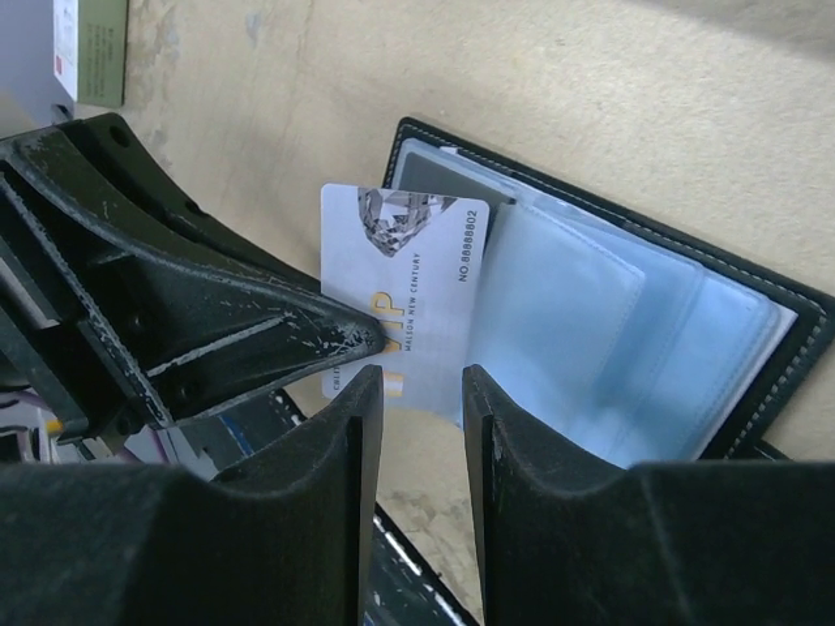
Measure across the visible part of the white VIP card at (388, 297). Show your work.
Physical size ≈ 5.3 cm
Edges: (321, 287), (472, 311)
Apparent size = √((472 − 321)² + (311 − 287)²) = 153 px
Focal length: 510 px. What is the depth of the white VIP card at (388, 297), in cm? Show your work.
Depth = focal length × physical size ÷ apparent size = 510 × 5.3 ÷ 153 = 17.7 cm
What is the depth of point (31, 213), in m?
0.141
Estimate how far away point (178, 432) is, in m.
0.430
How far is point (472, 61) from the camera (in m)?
0.180
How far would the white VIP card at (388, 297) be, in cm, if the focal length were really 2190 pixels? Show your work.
Depth = focal length × physical size ÷ apparent size = 2190 × 5.3 ÷ 153 = 75.9 cm
